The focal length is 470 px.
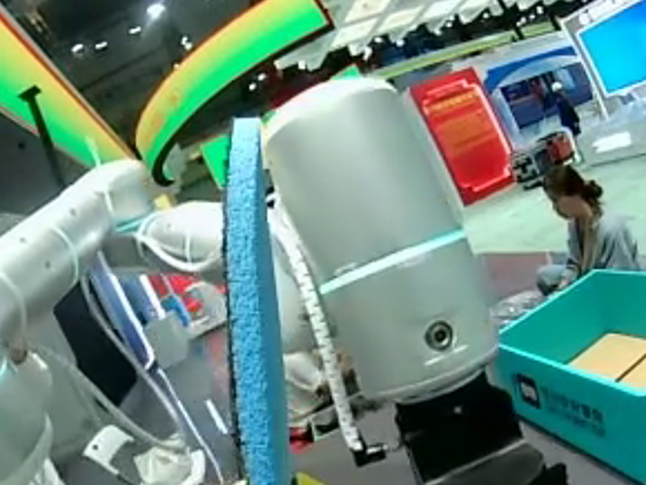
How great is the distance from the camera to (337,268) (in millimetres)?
260

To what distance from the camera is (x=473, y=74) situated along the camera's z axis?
7.712 meters

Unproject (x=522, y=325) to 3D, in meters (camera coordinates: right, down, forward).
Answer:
(0.356, 0.137, 0.778)

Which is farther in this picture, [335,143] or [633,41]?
[633,41]

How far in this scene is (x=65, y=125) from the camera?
680.3cm

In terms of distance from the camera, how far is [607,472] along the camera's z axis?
0.488 metres

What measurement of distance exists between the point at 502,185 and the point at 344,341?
27.020 ft

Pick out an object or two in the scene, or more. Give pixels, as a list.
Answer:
- insole [263, 463]

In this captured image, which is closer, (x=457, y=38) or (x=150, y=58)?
(x=150, y=58)

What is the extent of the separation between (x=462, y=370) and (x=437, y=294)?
4.4cm

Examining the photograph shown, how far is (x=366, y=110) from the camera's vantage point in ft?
0.863

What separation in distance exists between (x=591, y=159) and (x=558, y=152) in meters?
0.675

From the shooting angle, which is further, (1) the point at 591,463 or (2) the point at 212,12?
(2) the point at 212,12

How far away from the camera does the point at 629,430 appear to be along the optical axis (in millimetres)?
442

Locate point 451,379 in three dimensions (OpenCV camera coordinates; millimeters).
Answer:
(71, 73, 245)

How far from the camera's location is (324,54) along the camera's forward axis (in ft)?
27.442

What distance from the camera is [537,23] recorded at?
835.4 cm

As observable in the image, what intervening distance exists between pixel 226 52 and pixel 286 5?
4.201ft
